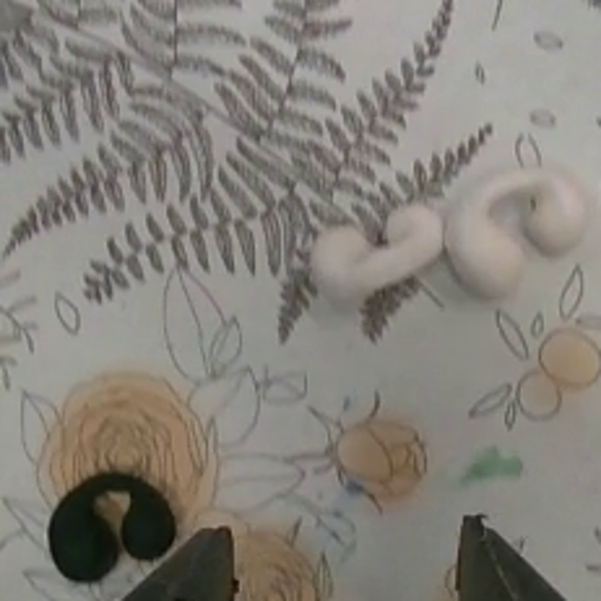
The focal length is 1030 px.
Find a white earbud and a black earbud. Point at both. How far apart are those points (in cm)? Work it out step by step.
White earbud: at (485, 253), depth ≈ 19.4 cm
Black earbud: at (84, 547), depth ≈ 21.8 cm
Gap across the image ≈ 10.1 cm
Depth gap = 21.8 - 19.4 = 2.4 cm
Distance = sqrt(gap across the image^2 + depth gap^2) = sqrt(10.1^2 + 2.4^2) = 10.4 cm
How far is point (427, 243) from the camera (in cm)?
19.7
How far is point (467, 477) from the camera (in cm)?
21.2
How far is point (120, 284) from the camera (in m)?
0.225
